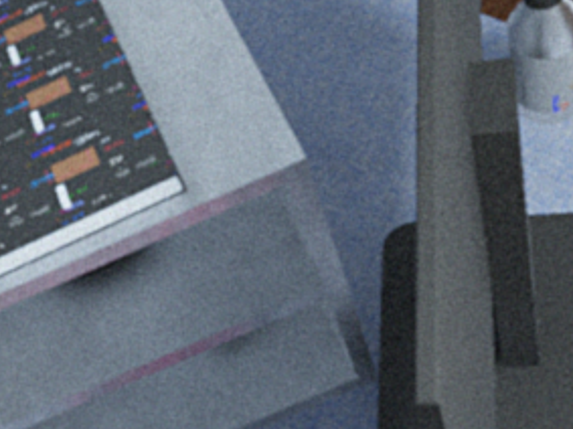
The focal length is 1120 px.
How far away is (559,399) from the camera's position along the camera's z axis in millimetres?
832

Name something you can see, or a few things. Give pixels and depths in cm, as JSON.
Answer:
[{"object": "book", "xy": [23, 130], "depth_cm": 70.4}]

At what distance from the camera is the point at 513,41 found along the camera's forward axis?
3.054ft

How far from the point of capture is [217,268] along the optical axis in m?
0.792

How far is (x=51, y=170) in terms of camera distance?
67.7 cm

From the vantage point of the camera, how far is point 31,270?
65.7 cm

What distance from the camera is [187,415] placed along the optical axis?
0.878 meters
